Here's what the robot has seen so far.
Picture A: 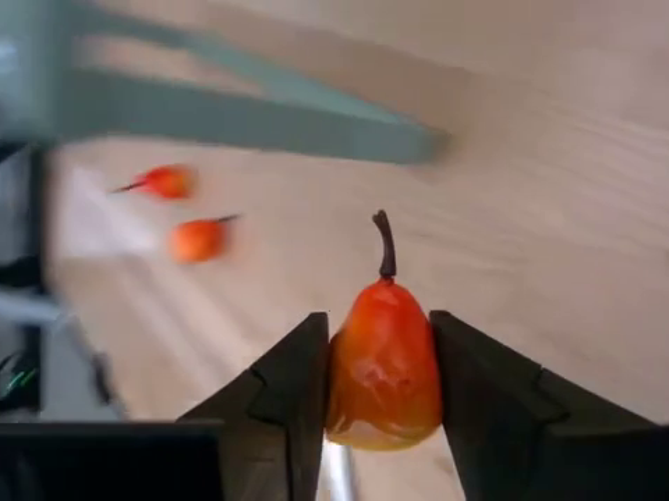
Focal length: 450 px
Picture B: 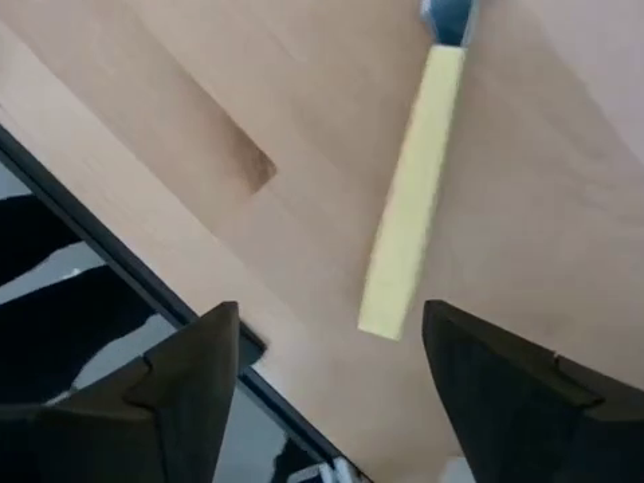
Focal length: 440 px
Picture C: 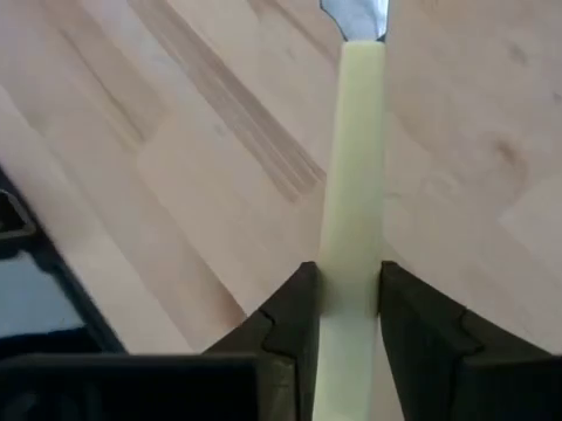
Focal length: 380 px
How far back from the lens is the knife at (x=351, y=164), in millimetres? 93
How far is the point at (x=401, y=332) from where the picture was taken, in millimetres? 81
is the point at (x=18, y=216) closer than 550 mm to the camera yes
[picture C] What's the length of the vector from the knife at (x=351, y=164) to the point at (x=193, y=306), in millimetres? 185
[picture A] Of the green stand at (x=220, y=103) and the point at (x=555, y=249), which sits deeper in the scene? point at (x=555, y=249)
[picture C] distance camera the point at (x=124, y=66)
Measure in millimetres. 260
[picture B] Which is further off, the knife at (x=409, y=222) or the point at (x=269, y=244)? point at (x=269, y=244)
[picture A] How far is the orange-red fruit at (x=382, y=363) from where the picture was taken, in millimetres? 90
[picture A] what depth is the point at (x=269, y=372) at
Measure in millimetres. 72
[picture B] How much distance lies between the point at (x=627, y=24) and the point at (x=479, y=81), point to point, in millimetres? 39
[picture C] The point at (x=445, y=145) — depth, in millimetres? 184
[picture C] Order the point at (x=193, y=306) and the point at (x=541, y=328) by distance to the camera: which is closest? point at (x=541, y=328)
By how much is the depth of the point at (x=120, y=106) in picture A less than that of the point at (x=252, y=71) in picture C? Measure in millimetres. 124
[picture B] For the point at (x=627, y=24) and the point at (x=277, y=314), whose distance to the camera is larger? point at (x=277, y=314)
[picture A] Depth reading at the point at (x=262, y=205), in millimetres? 288
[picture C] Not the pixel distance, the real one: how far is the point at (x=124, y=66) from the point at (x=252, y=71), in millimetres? 96
